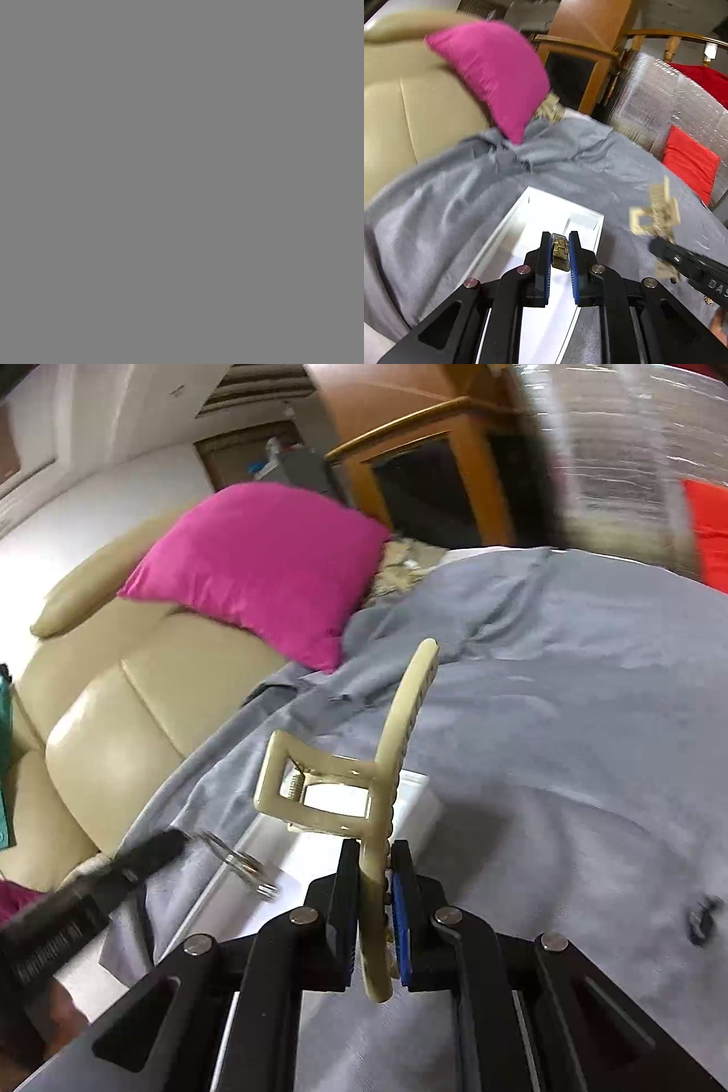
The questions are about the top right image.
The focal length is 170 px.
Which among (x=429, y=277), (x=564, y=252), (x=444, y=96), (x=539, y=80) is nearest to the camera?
(x=564, y=252)

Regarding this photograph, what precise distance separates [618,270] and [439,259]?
0.914 feet

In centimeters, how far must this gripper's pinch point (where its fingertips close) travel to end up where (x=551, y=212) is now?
16.7

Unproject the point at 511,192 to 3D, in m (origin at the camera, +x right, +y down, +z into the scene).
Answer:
(-0.071, 0.021, 0.350)

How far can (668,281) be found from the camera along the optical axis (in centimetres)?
23.8

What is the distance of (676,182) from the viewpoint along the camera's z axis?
0.611 m

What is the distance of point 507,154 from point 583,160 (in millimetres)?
255

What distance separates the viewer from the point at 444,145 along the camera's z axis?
33.2cm

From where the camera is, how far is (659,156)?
900 millimetres

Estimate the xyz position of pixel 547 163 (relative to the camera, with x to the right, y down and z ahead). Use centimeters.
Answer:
(0.3, -5.0, 45.8)

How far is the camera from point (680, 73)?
0.600 m

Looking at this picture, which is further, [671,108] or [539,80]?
[671,108]

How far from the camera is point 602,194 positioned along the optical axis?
40.8 centimetres

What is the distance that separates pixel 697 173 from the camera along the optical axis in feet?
2.191

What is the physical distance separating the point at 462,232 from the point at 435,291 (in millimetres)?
104

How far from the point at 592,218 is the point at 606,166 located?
13.30 inches

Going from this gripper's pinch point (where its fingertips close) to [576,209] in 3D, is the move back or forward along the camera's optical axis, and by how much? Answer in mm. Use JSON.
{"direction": "forward", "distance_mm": 147}

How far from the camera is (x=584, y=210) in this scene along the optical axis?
0.894 ft

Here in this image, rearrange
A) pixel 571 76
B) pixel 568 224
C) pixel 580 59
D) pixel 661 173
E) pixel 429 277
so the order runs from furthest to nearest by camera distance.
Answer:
pixel 571 76
pixel 580 59
pixel 661 173
pixel 568 224
pixel 429 277

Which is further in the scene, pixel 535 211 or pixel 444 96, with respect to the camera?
pixel 444 96

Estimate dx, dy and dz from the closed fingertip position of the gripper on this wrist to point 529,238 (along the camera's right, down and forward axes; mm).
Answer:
(-34, 44, 127)

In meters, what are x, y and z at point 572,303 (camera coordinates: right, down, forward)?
(0.033, 0.162, 0.185)

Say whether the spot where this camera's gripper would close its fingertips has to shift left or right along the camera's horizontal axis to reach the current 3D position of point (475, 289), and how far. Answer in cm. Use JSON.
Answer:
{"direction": "left", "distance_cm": 4.0}

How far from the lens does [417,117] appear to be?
272 mm

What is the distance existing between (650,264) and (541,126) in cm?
45.9

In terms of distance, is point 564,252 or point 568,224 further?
point 568,224

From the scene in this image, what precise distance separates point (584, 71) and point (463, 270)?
36.12 inches
